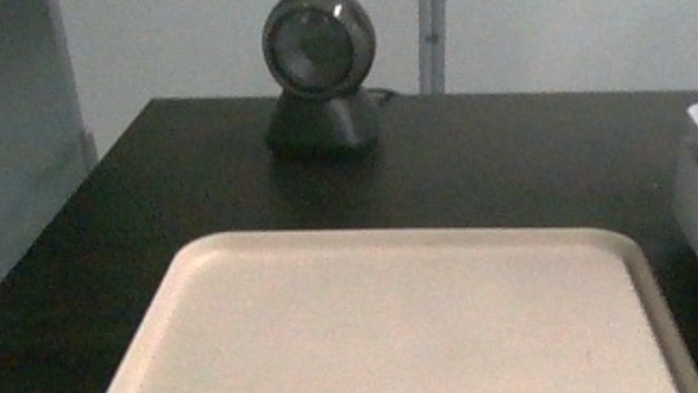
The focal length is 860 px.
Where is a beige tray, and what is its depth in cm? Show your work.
Location: (286, 348)
Edge pixels: (129, 349), (683, 347)
Size in pixels = sqrt((683 - 129)^2 + (349 - 347)^2) = 554 px
Physical size: about 30.2 cm
Depth = focal length * physical size / size in pixels = 860 * 30.2 / 554 = 46.9 cm
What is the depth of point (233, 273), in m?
0.560
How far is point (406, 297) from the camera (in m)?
0.528
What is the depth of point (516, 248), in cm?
57.6
